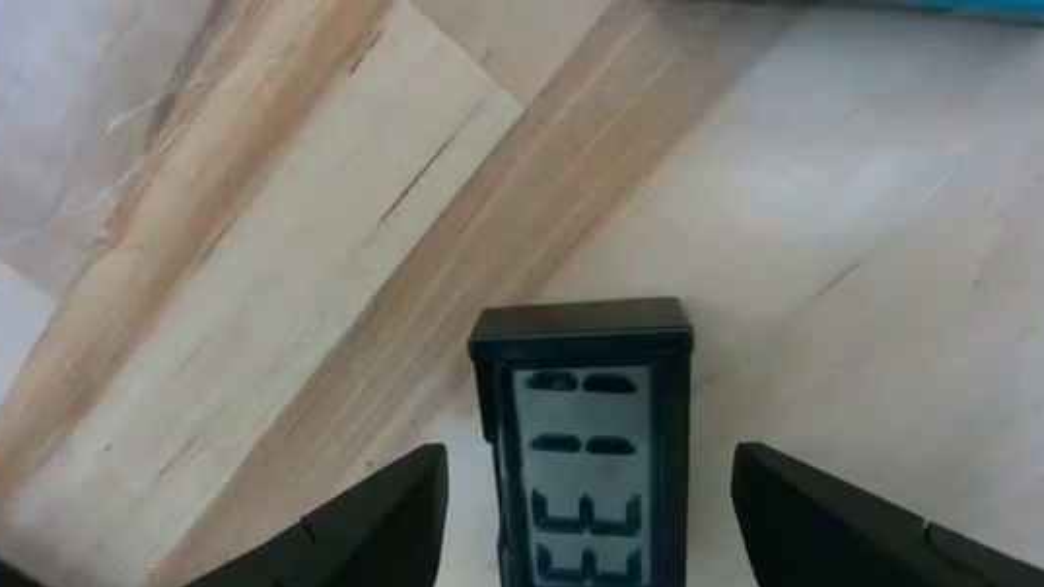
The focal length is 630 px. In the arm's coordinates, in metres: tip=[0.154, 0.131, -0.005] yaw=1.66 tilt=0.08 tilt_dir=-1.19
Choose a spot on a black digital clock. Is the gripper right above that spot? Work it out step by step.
Black digital clock: at (584, 477)
Where the gripper would land: (596, 465)
Gap right in the image ≈ -0.003 m
Gap up in the image ≈ 0.005 m
Image right, in the arm's axes = (cos(yaw), sin(yaw)) = (cos(1.66), sin(1.66)) = (-0.089, 0.996)
Image up, in the arm's axes = (-sin(yaw), cos(yaw)) = (-0.996, -0.089)
Move = gap right × image right + gap up × image up = -0.003 × (-0.089, 0.996) + 0.005 × (-0.996, -0.089) = (-0.005, -0.003) m
Goal = tip + move = (0.154, 0.131) + (-0.005, -0.003) = (0.149, 0.128) m
Length of the move = √((-0.005)² + (-0.003)²) = 0.006 m
Lined up (within 0.02 m)? 0.006 < 0.02, so yes
